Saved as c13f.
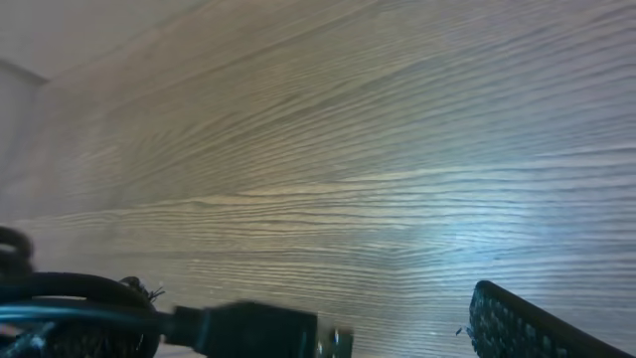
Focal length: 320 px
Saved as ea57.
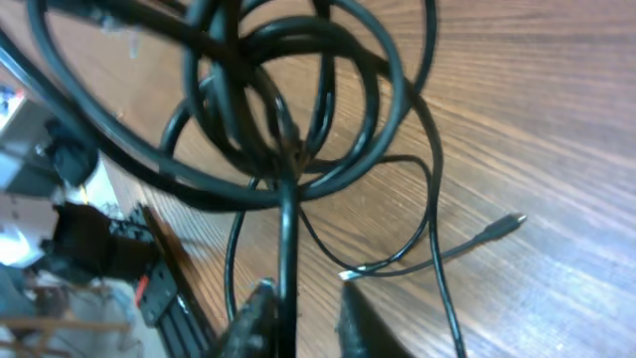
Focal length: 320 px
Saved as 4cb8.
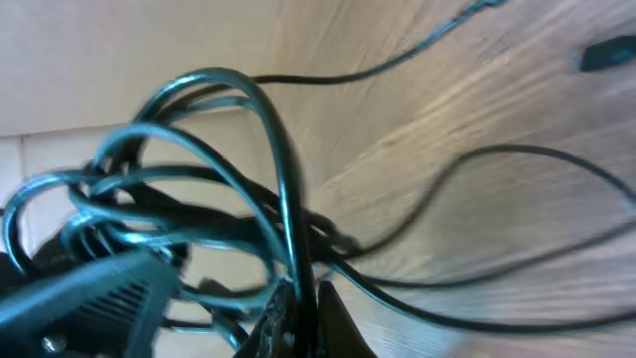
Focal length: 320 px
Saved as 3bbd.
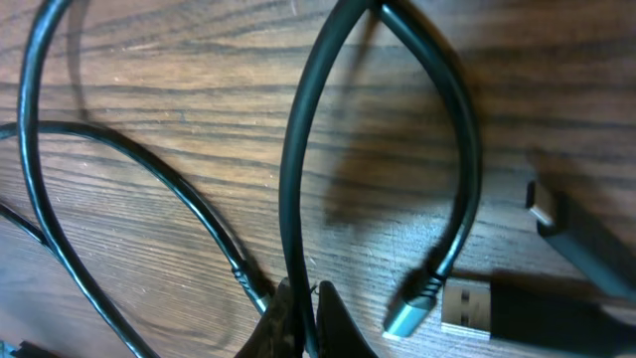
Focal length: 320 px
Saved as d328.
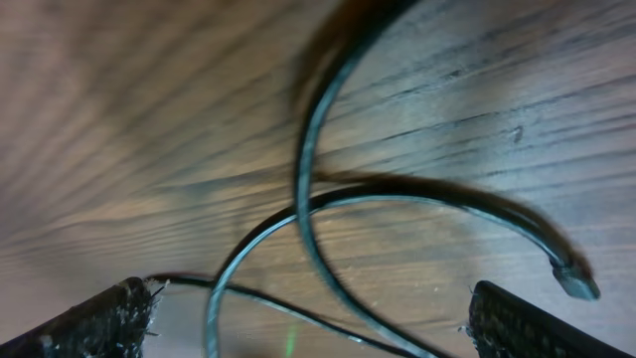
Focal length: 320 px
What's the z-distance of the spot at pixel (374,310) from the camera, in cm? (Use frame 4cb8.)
59
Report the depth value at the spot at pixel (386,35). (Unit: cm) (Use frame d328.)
6
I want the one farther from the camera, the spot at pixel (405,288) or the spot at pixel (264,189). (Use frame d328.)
spot at pixel (405,288)
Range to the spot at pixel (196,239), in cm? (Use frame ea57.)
48
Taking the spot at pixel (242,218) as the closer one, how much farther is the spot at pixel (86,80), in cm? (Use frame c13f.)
34
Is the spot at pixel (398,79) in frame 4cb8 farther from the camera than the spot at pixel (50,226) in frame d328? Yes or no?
yes
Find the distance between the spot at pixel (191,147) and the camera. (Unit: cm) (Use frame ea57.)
59
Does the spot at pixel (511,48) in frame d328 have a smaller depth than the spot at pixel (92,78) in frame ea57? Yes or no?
yes
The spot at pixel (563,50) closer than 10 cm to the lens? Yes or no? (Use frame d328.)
yes
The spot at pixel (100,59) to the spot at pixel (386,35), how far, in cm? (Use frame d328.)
7
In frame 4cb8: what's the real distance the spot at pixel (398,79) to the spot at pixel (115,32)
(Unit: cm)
59
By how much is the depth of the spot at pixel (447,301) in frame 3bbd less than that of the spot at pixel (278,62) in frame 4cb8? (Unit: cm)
64
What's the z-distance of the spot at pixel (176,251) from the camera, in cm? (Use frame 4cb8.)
12
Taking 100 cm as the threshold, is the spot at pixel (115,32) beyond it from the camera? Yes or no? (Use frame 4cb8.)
no
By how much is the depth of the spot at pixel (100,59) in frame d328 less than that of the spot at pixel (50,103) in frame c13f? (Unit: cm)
72
